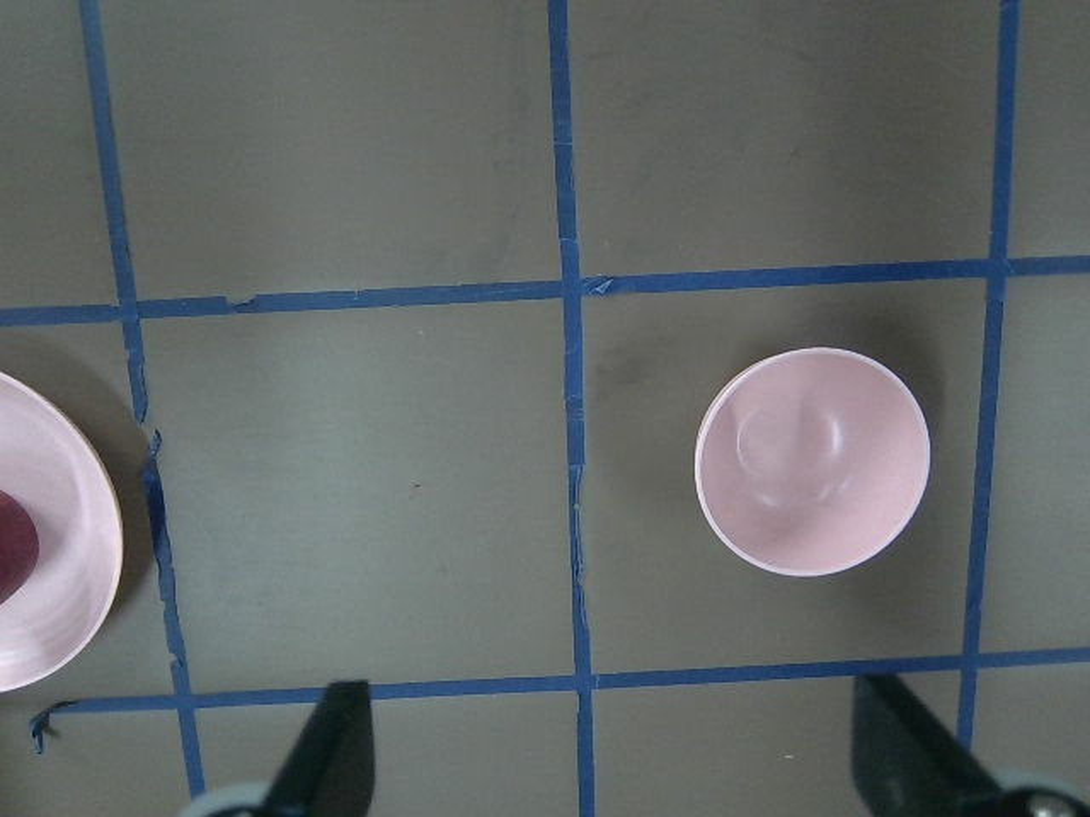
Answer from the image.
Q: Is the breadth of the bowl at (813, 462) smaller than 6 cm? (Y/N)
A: N
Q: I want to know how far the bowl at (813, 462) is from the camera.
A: Close to 0.451 m.
